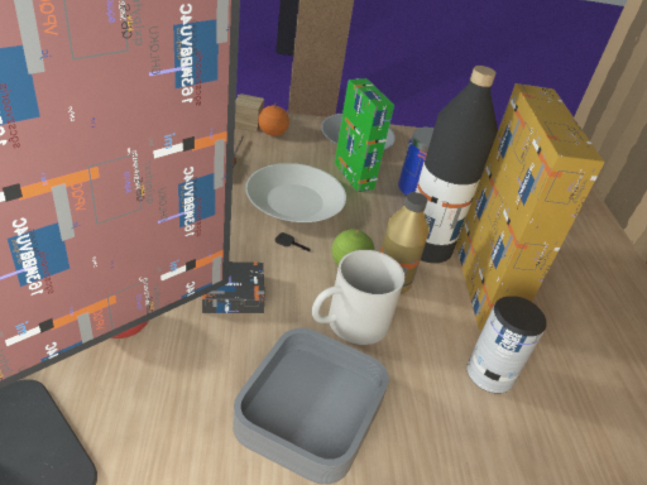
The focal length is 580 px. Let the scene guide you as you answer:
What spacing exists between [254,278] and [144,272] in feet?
0.827

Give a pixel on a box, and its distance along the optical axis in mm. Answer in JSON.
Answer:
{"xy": [238, 291], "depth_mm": 792}

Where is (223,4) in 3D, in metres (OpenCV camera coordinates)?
(-0.079, -0.189, 0.466)

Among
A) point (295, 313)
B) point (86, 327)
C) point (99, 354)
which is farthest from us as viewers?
point (295, 313)

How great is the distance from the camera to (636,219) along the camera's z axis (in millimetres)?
1054

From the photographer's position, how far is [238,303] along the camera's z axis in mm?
786

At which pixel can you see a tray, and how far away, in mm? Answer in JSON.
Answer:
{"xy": [310, 404], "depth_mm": 698}

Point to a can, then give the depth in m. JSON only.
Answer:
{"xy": [506, 344], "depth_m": 0.689}

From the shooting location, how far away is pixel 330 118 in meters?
1.220

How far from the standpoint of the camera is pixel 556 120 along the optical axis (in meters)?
0.717

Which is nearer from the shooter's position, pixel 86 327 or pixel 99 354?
pixel 86 327

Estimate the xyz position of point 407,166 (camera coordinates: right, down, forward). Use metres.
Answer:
(0.152, -0.138, 1.040)

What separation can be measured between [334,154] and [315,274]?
35.4 cm

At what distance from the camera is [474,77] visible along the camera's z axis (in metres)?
0.771

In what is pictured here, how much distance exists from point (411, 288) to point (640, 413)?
1.159ft

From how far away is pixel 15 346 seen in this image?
52.2 cm

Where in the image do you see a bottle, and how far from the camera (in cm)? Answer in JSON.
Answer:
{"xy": [407, 236], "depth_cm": 80.0}

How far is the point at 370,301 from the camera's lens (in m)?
0.730

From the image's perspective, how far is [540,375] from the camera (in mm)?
783

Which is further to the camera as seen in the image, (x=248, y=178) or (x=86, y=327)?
(x=248, y=178)

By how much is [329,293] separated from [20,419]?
0.367 meters
